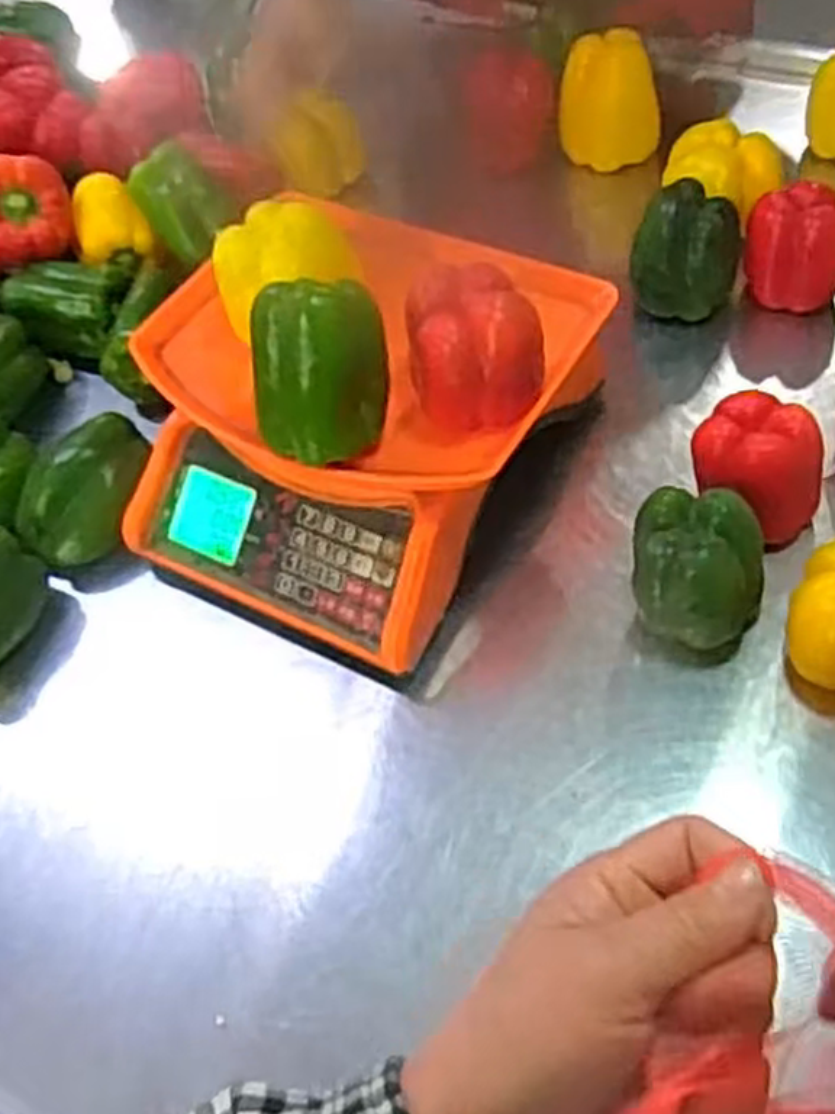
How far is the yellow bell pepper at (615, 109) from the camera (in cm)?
98.5
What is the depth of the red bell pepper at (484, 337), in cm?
64.3
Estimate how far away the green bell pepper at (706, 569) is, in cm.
67.5
